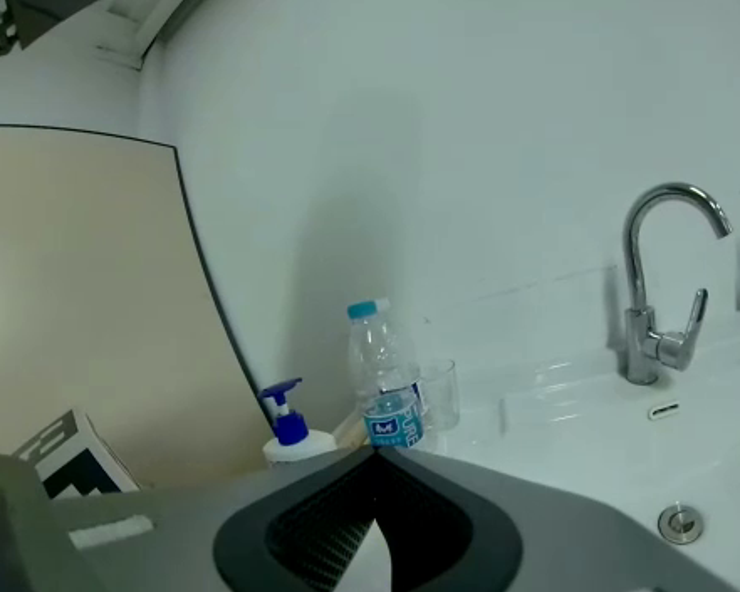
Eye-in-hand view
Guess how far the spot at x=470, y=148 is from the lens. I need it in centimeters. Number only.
39
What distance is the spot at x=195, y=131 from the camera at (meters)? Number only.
0.72
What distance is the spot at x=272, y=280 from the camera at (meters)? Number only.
0.59
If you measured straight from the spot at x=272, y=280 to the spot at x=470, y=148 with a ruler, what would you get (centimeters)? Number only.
50
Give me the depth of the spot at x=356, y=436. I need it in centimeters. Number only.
33
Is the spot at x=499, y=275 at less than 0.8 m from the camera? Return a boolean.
true
